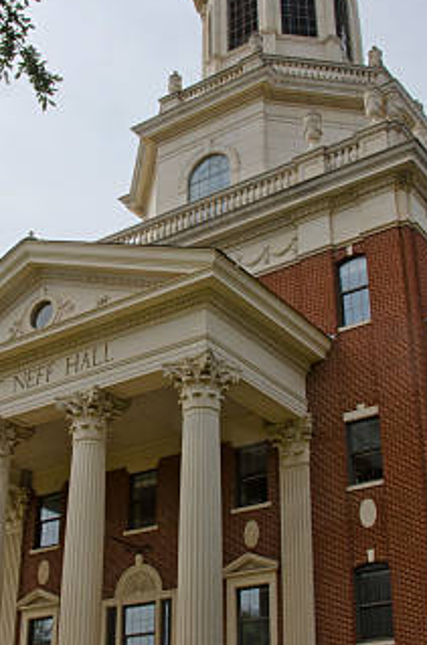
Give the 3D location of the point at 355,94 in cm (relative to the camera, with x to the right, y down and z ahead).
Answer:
(473, -767, 3522)

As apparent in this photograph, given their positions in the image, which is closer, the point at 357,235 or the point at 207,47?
the point at 357,235

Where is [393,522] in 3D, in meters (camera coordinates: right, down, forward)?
(4.03, 4.50, 23.36)

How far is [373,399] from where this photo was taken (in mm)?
25025

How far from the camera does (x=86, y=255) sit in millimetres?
26535

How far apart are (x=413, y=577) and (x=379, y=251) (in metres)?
8.37

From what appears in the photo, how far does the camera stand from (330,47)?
38.1 m

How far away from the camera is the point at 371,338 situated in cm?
2580

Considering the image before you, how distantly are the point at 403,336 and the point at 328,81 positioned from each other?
1339 centimetres

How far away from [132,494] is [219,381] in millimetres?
7541

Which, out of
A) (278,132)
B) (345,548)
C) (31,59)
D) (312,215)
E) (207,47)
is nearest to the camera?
(31,59)

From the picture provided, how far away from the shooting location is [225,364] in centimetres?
2329

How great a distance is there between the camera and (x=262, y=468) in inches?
1046

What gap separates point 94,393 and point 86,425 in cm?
80

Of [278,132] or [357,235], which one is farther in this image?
[278,132]

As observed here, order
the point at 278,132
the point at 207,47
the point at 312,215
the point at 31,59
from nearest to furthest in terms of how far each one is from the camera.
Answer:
the point at 31,59 < the point at 312,215 < the point at 278,132 < the point at 207,47

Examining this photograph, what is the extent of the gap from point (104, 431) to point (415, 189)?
10.2 metres

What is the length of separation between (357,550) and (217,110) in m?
18.2

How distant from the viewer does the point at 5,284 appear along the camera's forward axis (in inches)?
1109

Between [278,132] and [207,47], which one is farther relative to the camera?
[207,47]

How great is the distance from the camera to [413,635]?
866 inches

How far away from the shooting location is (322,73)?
119 feet

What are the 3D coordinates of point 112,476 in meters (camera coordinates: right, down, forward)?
(-2.92, 4.43, 29.57)
